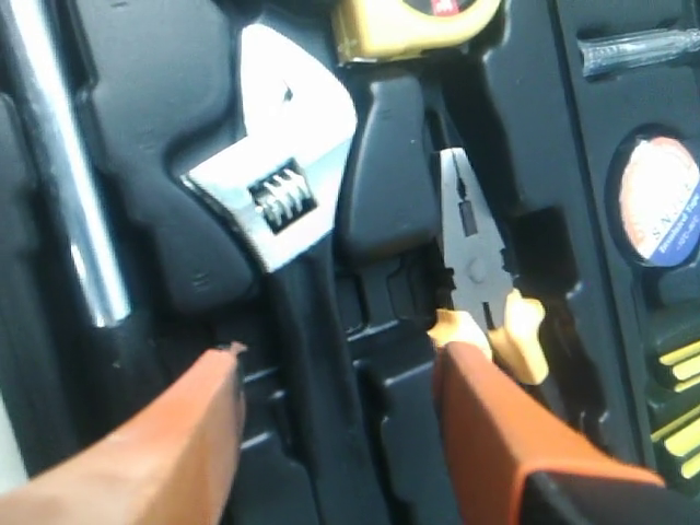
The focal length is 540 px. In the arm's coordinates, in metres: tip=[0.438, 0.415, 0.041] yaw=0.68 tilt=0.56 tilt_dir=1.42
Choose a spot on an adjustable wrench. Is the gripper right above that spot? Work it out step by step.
Adjustable wrench: at (273, 183)
Spot straight below the gripper: (307, 360)
Offset right in the picture: about -0.011 m
Offset up in the picture: about 0.046 m
Picture right, in the arm's axes = (cos(yaw), sin(yaw)) = (cos(0.68), sin(0.68)) = (0.778, 0.629)
Picture up, in the arm's axes = (-sin(yaw), cos(yaw)) = (-0.629, 0.778)
Move = offset right * picture right + offset up * picture up = -0.011 * (0.778, 0.629) + 0.046 * (-0.629, 0.778) = (-0.037, 0.029) m
Target = tip + move = (0.438, 0.415) + (-0.037, 0.029) = (0.401, 0.444) m
Length of the move = sqrt((-0.037)^2 + 0.029^2) = 0.047 m
Lined up (within 0.02 m)? 0.047 >= 0.02, so no
